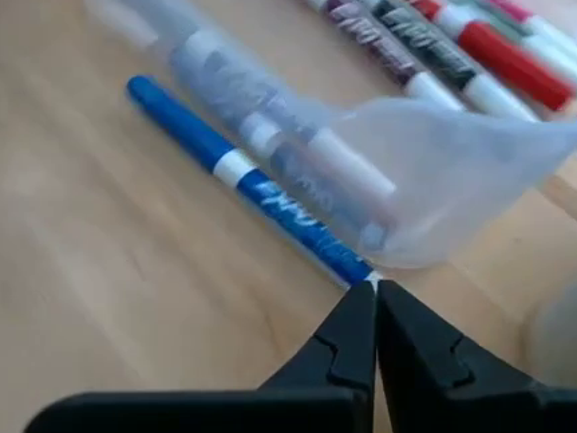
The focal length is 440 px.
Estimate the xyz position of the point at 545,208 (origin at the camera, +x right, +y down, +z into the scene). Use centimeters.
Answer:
(8.6, -0.3, 13.6)

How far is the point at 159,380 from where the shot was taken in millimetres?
120

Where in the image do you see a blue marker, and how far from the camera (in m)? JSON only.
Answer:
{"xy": [236, 169], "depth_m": 0.139}

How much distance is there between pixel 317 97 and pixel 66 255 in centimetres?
9.7

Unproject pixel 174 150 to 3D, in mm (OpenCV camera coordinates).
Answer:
(-38, -22, 154)

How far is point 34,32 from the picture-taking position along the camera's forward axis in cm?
18.3

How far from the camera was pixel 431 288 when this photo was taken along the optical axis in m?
0.127

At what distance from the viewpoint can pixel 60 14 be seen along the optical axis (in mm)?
188

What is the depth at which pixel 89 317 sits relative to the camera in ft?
0.422

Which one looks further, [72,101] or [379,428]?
[72,101]

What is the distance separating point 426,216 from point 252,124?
0.062m

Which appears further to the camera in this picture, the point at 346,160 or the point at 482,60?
the point at 482,60

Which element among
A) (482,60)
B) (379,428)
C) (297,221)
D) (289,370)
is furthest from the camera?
(482,60)

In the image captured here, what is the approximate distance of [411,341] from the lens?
7.0 cm

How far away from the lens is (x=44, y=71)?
0.173 metres

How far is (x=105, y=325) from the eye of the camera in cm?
12.7

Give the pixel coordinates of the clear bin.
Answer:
[530, 129]

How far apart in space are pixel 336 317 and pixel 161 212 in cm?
8.1
